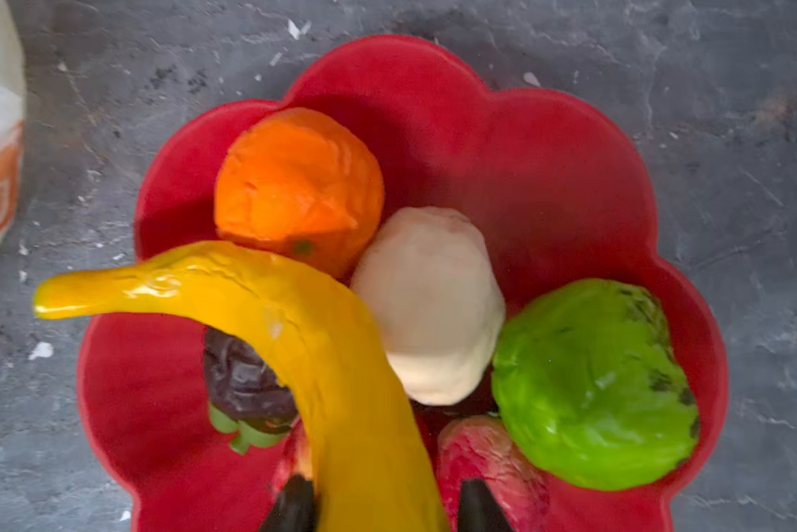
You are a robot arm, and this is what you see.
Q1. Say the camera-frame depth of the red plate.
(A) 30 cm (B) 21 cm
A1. (B) 21 cm

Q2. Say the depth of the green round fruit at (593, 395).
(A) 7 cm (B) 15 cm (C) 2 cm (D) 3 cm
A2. (B) 15 cm

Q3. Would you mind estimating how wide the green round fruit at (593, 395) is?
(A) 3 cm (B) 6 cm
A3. (B) 6 cm

